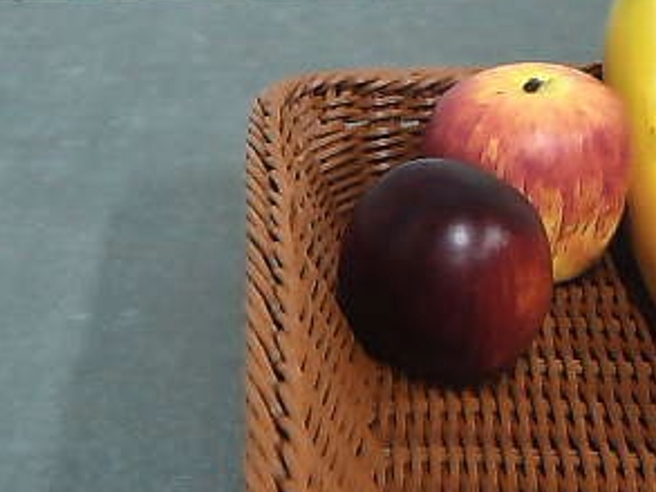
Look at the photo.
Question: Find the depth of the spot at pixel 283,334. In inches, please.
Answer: ~10 in

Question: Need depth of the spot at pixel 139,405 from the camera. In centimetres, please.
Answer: ~32 cm

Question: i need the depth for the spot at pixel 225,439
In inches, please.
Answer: ~12 in

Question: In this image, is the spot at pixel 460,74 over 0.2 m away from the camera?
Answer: yes

